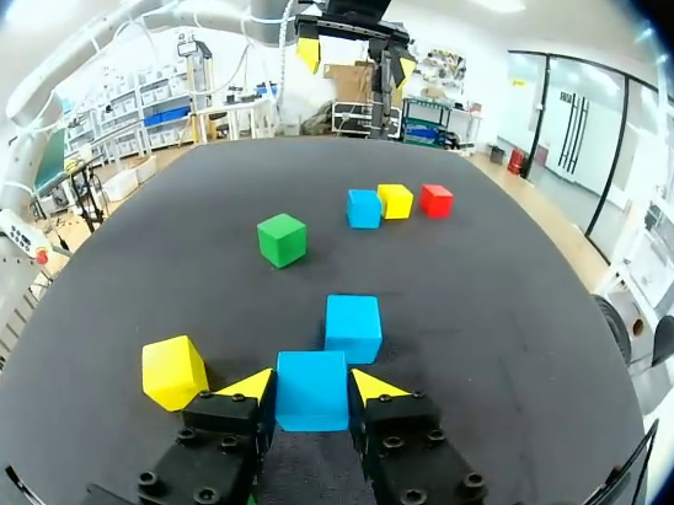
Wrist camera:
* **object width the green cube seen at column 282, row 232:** 0.041 meters
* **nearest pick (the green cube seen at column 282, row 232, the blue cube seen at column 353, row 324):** the blue cube
